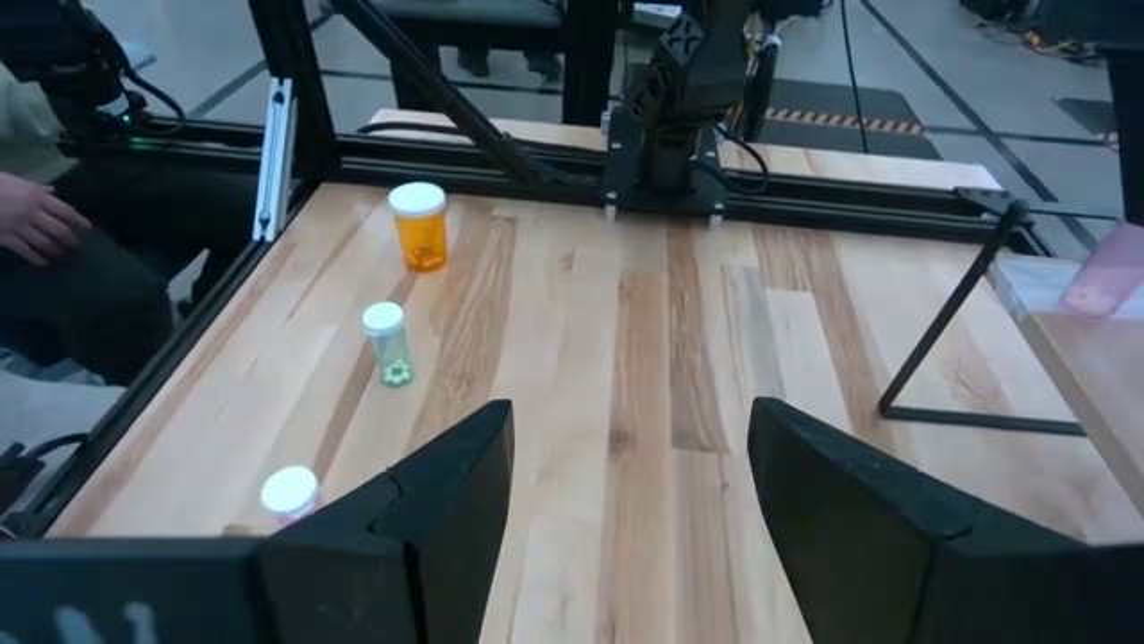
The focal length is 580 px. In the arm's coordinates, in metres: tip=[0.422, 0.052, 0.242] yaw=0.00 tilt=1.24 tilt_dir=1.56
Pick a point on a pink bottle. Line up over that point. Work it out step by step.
Pink bottle: pixel (1110, 276)
Going straight down, the gripper lands: below the picture
Gap right in the picture: about 0.239 m
Gap up in the picture: about 0.148 m
Picture right, in the arm's axes = (cos(yaw), sin(yaw)) = (cos(0.00), sin(0.00)) = (1.000, 0.000)
Picture up, in the arm's axes = (-sin(yaw), cos(yaw)) = (0.000, 1.000)
Move = gap right * picture right + gap up * picture up = 0.239 * (1.000, 0.000) + 0.148 * (0.000, 1.000) = (0.239, 0.148) m
Target = tip + move = (0.422, 0.052) + (0.239, 0.148) = (0.661, 0.200) m
Length of the move = sqrt(0.239^2 + 0.148^2) = 0.281 m
Already lined up (within 0.02 m)? 0.281 >= 0.02, so no
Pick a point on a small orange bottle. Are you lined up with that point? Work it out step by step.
Small orange bottle: pixel (419, 203)
Going straight down, the gripper lands: below the picture
Gap right in the picture: about -0.139 m
Gap up in the picture: about 0.363 m
Picture right, in the arm's axes = (cos(yaw), sin(yaw)) = (cos(0.00), sin(0.00)) = (1.000, 0.000)
Picture up, in the arm's axes = (-sin(yaw), cos(yaw)) = (0.000, 1.000)
Move = gap right * picture right + gap up * picture up = -0.139 * (1.000, 0.000) + 0.363 * (0.000, 1.000) = (-0.139, 0.363) m
Target = tip + move = (0.422, 0.052) + (-0.139, 0.363) = (0.283, 0.415) m
Length of the move = sqrt((-0.139)^2 + 0.363^2) = 0.389 m
Lined up (within 0.02 m)? 0.389 >= 0.02, so no
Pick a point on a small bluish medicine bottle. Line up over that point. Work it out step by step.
Small bluish medicine bottle: pixel (383, 319)
Going straight down, the gripper lands: below the picture
Gap right in the picture: about -0.136 m
Gap up in the picture: about 0.227 m
Picture right, in the arm's axes = (cos(yaw), sin(yaw)) = (cos(0.00), sin(0.00)) = (1.000, 0.000)
Picture up, in the arm's axes = (-sin(yaw), cos(yaw)) = (0.000, 1.000)
Move = gap right * picture right + gap up * picture up = -0.136 * (1.000, 0.000) + 0.227 * (0.000, 1.000) = (-0.136, 0.227) m
Target = tip + move = (0.422, 0.052) + (-0.136, 0.227) = (0.286, 0.279) m
Length of the move = sqrt((-0.136)^2 + 0.227^2) = 0.265 m
Already lined up (within 0.02 m)? 0.265 >= 0.02, so no
